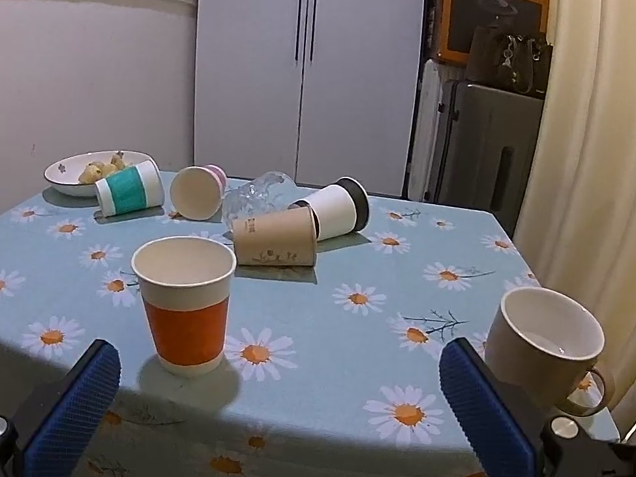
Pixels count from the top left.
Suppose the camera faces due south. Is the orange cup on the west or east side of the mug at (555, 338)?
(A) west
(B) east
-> (B)
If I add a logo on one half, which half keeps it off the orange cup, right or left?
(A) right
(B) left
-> (A)
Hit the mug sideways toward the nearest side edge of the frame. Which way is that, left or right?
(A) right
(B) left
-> (A)
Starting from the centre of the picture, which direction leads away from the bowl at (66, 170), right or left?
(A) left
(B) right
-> (B)
